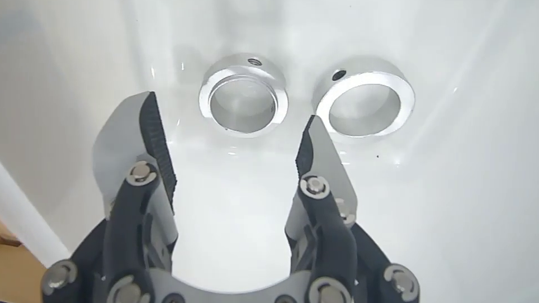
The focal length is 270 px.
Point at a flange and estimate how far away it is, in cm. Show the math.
Pixel: (242, 93)
Edge pixels: (199, 95), (286, 95)
Size in the image = 286 - 199 = 87 px
Physical size ≈ 4.6 cm
Distance = focal length · physical size / size in the image = 270 · 4.6 / 87 = 14.3 cm
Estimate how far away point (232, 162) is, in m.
0.194
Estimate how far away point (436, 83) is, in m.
0.140
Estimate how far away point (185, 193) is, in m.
0.226
